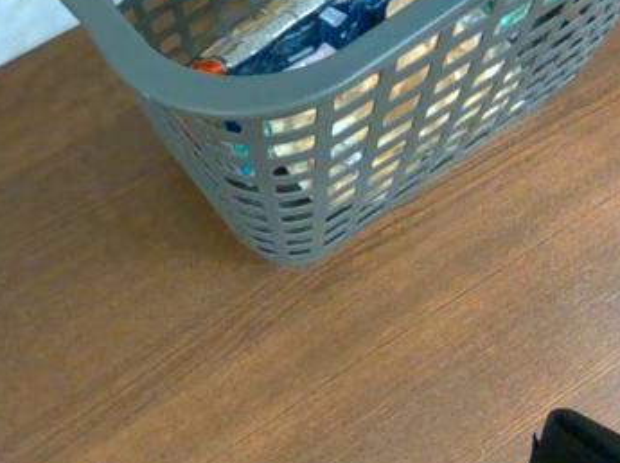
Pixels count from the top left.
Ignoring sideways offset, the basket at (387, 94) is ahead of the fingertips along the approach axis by 8.5 in.
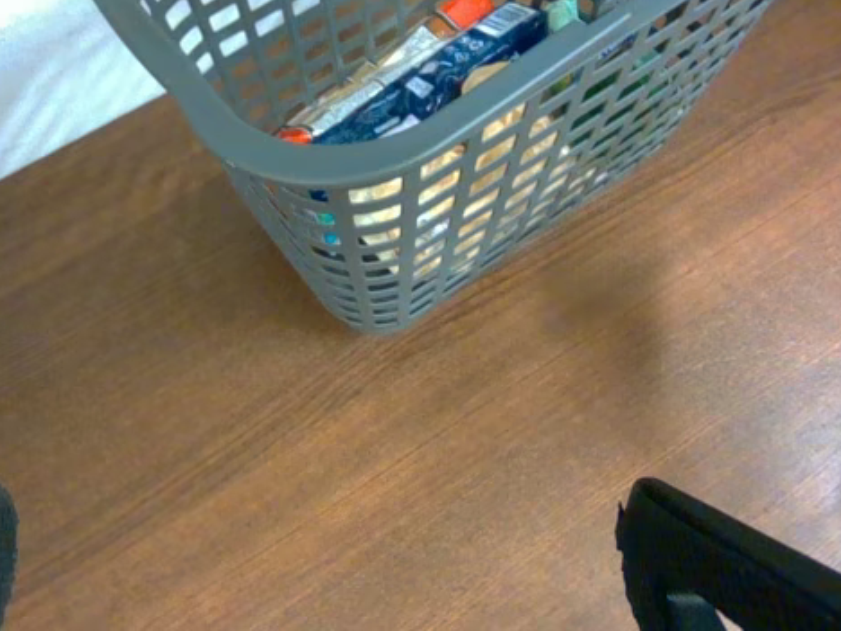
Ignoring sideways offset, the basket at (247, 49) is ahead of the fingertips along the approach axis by 17.3 in.
